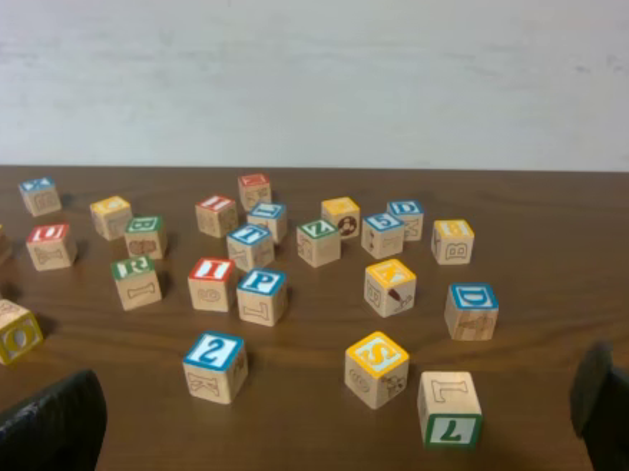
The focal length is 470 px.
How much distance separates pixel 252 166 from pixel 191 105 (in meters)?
0.107

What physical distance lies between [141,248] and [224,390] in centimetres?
19.2

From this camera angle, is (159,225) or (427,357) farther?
(159,225)

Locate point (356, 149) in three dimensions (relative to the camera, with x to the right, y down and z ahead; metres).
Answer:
(0.054, -0.111, 0.601)

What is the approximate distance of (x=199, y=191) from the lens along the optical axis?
563 millimetres

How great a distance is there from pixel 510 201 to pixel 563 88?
0.517 ft

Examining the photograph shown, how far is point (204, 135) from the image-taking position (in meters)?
0.603

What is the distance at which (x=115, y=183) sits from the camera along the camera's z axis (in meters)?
0.586

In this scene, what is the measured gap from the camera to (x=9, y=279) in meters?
0.417

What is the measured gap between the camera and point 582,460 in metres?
0.248

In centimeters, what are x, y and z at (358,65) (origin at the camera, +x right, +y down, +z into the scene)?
(5.3, -20.0, 54.6)

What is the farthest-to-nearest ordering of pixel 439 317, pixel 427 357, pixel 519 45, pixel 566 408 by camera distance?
pixel 519 45 > pixel 439 317 > pixel 427 357 > pixel 566 408

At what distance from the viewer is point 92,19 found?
54.0 cm

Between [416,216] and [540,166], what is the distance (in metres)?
0.267

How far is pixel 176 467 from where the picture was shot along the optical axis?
25.8 centimetres

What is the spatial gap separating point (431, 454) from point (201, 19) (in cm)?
49.9

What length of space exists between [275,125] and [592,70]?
38.4 centimetres

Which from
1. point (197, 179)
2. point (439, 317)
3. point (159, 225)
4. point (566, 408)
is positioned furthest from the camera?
point (197, 179)

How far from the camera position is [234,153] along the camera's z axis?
0.615 metres

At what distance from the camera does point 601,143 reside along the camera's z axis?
57.4cm

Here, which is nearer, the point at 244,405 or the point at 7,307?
the point at 244,405

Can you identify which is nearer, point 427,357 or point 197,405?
point 197,405

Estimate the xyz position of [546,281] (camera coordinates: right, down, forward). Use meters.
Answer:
(0.200, 0.039, 0.391)
